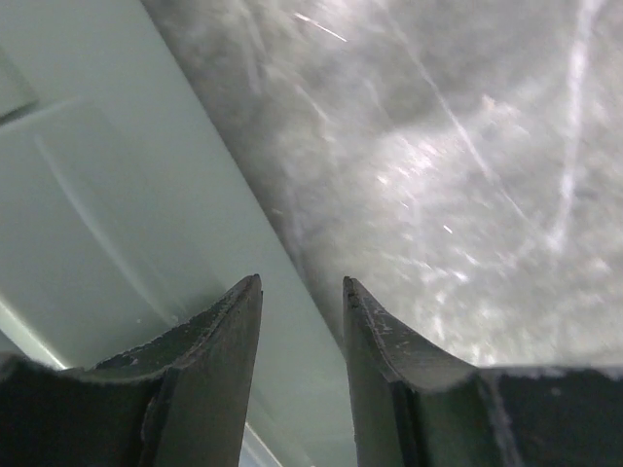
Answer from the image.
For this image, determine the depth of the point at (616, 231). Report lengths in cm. 18.8
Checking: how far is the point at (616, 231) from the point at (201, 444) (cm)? 19.8
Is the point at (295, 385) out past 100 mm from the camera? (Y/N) Y.
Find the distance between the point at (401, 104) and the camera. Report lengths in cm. 18.1
